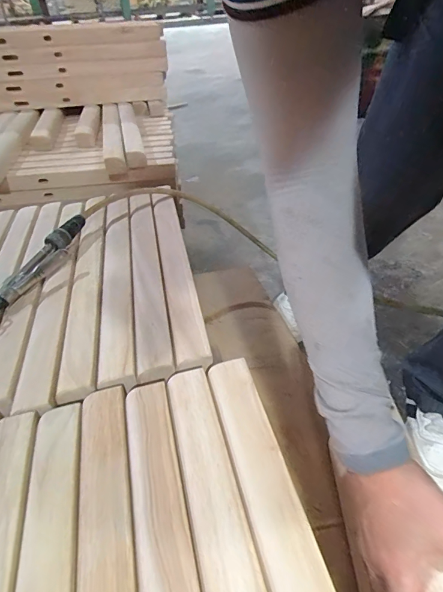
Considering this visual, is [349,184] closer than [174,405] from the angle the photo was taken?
Yes

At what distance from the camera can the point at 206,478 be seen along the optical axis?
0.275 metres

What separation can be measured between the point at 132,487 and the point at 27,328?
0.234m

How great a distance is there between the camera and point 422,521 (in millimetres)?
233

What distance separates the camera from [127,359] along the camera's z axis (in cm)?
37.2

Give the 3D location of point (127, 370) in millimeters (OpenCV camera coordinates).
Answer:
(-94, 74, 362)

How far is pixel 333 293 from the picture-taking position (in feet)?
0.881

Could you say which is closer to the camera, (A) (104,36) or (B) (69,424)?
(B) (69,424)

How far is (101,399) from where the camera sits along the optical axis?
1.102 feet

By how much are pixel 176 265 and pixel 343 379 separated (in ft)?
0.953

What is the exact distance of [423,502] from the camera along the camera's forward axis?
0.237 metres

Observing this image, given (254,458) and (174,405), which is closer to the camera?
(254,458)

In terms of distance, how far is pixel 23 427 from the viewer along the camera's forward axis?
12.56 inches

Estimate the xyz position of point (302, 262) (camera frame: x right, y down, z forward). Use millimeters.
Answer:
(60, -24, 274)

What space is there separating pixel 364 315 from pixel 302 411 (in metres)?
0.304

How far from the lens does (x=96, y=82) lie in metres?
1.149

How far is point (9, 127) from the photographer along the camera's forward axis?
865 mm

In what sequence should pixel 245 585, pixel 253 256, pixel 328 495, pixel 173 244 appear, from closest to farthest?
pixel 245 585 → pixel 328 495 → pixel 173 244 → pixel 253 256

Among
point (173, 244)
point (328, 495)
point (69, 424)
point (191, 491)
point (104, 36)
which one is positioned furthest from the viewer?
point (104, 36)

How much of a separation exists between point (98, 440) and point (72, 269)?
0.270 m

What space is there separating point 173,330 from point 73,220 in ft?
0.855

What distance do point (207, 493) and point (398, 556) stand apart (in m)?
0.130

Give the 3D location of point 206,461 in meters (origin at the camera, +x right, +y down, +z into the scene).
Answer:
(-0.011, 0.129, 0.285)
